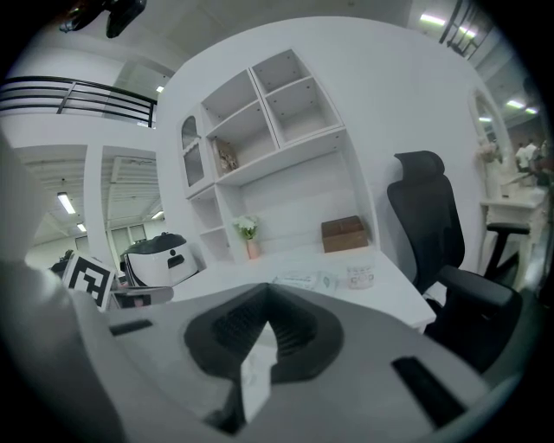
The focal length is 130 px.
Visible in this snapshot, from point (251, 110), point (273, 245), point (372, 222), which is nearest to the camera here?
point (372, 222)

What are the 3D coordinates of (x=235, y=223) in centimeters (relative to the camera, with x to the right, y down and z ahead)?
(-22.5, 1.1, 73.1)

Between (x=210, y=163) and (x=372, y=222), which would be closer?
(x=372, y=222)

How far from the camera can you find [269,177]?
2.638ft

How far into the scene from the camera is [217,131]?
2.112 feet

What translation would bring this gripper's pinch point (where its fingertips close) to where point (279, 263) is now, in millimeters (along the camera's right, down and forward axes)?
(31, 153, 521)

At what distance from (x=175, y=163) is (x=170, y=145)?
29.3 cm

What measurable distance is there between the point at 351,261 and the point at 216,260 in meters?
0.845

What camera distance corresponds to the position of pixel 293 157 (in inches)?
24.05

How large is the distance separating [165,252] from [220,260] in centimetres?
44.5

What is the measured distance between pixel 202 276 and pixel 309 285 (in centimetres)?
63.4

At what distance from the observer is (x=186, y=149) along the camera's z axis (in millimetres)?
711

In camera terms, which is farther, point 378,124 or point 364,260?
point 378,124

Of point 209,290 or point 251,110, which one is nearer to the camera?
point 209,290

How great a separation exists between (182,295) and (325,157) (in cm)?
101.0

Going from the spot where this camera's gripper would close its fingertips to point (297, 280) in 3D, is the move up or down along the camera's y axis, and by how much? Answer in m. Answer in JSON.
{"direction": "down", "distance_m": 0.115}

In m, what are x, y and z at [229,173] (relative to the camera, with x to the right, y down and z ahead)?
(-0.227, -0.247, 0.626)

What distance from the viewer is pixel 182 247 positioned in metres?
0.984

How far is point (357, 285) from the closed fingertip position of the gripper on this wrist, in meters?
0.307

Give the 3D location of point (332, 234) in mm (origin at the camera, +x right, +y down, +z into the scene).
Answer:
(261, 55, 551)

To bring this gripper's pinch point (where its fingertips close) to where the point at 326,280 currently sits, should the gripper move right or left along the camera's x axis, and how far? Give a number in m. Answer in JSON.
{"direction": "right", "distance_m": 0.148}

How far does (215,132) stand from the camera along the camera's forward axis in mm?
653

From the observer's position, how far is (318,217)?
0.739 meters

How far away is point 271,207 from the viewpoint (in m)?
0.834

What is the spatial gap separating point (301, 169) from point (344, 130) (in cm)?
33.3

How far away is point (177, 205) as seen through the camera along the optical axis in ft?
3.920

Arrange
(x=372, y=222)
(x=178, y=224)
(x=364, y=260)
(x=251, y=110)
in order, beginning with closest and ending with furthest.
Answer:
(x=364, y=260)
(x=372, y=222)
(x=251, y=110)
(x=178, y=224)
